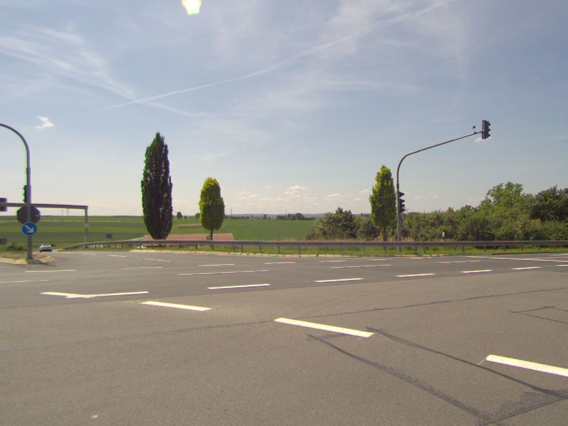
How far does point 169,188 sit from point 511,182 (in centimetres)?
4496

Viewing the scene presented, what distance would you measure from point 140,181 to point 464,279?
36340 mm

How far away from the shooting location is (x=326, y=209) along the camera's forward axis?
136 ft

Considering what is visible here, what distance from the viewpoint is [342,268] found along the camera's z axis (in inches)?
559

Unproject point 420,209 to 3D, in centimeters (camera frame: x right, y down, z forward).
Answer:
(1277, -29, 3747)

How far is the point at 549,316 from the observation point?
251 inches

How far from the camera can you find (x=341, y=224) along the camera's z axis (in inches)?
1597

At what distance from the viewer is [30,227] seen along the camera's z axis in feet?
62.7

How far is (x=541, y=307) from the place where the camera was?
699 centimetres

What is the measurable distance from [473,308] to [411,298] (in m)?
1.19

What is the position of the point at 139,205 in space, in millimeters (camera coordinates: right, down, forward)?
(-14647, -735, 42135)

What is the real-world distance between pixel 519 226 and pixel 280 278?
32566 millimetres

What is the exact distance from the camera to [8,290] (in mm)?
9211

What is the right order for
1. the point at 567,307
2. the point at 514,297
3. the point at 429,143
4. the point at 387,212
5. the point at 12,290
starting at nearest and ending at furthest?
the point at 567,307 < the point at 514,297 < the point at 12,290 < the point at 429,143 < the point at 387,212

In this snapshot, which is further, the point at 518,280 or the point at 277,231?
the point at 277,231

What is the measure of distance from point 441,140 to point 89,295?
19215 millimetres

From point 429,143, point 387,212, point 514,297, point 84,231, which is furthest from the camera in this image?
point 84,231

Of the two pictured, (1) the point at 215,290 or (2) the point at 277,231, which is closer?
(1) the point at 215,290

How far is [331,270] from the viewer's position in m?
13.5

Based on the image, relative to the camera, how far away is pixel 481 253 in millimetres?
23511

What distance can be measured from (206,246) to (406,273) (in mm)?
17811

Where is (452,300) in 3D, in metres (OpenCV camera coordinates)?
(3.23, 1.62, 7.57)
